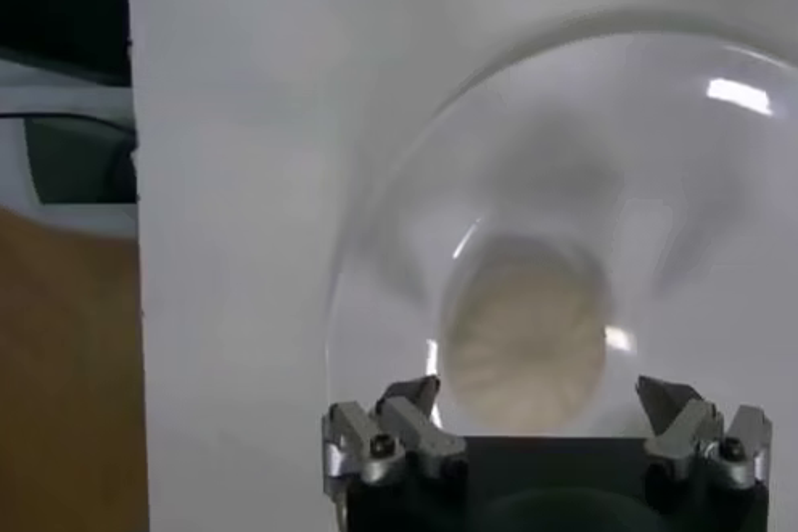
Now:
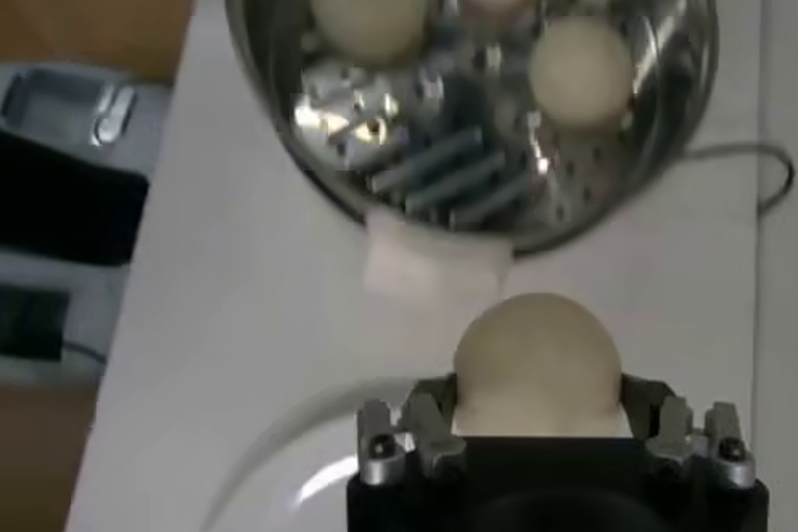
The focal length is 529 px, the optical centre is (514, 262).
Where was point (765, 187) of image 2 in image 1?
out of view
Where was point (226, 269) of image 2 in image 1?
out of view
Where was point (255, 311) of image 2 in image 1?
out of view
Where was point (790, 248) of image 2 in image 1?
out of view
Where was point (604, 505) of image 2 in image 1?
on the gripper
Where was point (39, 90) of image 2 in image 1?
out of view
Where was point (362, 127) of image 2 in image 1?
out of view
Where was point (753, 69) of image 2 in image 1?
out of view
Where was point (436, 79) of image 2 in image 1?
out of view
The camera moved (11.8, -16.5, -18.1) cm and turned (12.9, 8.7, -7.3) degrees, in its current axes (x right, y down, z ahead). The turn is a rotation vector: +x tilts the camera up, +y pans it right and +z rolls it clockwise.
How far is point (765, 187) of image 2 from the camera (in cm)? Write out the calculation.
Match in image 1: out of view, so can't triangulate
Depth ≈ 57.4 cm
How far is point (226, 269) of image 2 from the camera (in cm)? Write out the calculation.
Match in image 1: out of view, so can't triangulate
Depth ≈ 46.4 cm
